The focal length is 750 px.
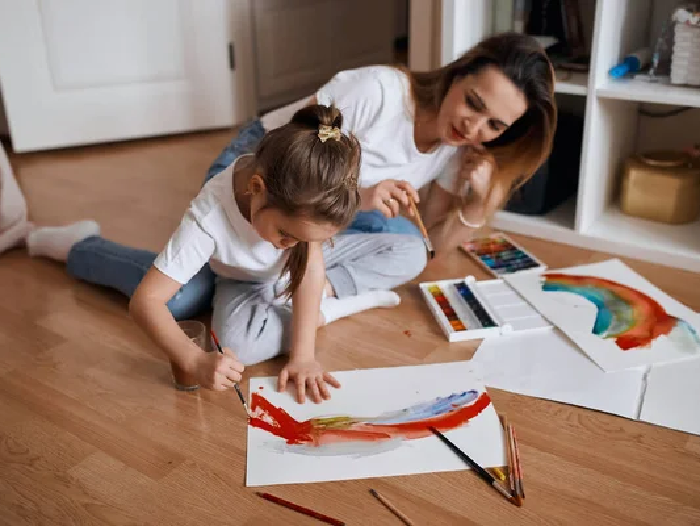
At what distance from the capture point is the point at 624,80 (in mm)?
1655

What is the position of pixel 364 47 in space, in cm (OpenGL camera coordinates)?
(6, 88, -309)

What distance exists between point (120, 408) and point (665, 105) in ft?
4.86

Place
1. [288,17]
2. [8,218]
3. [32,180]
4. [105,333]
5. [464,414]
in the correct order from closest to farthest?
[464,414] < [105,333] < [8,218] < [32,180] < [288,17]

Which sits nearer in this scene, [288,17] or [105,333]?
[105,333]

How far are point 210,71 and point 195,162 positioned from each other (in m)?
0.39

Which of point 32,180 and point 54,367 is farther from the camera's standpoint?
point 32,180

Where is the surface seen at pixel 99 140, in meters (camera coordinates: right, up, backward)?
(-0.83, 0.41, -2.49)

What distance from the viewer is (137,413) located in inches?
47.4

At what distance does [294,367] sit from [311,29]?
74.4 inches

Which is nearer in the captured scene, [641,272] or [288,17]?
[641,272]

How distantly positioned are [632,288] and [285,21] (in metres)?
1.70

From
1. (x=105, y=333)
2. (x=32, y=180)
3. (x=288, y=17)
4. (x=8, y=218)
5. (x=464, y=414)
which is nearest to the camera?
(x=464, y=414)

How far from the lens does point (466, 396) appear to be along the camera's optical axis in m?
1.21

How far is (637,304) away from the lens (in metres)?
1.47

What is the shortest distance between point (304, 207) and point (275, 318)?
0.35m

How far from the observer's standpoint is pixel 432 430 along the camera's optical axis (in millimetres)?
1128

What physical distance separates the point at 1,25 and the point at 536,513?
206 centimetres

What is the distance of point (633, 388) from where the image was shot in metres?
1.23

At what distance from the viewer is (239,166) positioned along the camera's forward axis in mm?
1226

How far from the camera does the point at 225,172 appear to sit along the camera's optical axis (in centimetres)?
125

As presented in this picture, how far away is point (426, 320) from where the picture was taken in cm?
147

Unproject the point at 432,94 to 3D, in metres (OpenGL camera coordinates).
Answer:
(0.16, 0.33, -1.49)
